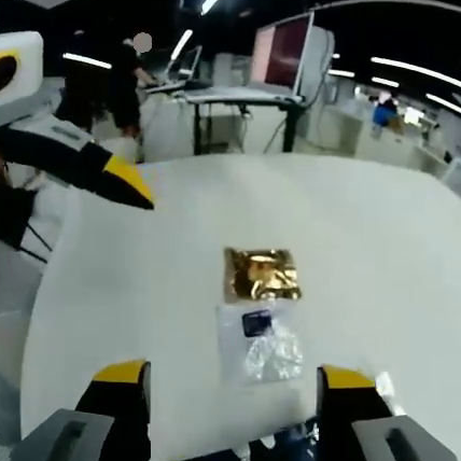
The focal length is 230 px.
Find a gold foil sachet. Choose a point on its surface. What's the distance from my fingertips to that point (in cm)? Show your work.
Where the fingertips would meet: at (252, 351), depth ≈ 12.8 cm
Gold foil sachet: at (259, 275), depth ≈ 20.0 cm
Forward = object depth − fingertip depth = 20.0 − 12.8 = 7.2 cm
Right of the fingertips ≈ 1.1 cm
Down from the fingertips ≈ -4.1 cm
Total distance = √(forward² + right² + down²) = √(7.2² + 1.1² + (-4.1)²) = 8.4 cm
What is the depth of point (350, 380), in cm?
8.4
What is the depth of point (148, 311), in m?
0.17
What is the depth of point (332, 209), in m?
0.30
